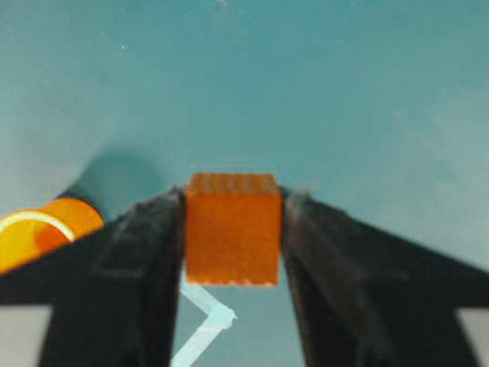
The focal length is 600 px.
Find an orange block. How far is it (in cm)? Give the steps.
Location: (234, 239)
Edges: (233, 173), (233, 285)
Size in the image = 285 − 173 = 112 px
Physical size ≈ 2.7 cm
Depth = focal length × physical size ÷ size in the image = 600 × 2.7 ÷ 112 = 14.5 cm
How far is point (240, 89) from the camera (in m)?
0.30
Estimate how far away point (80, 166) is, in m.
0.32
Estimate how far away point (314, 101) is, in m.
0.30
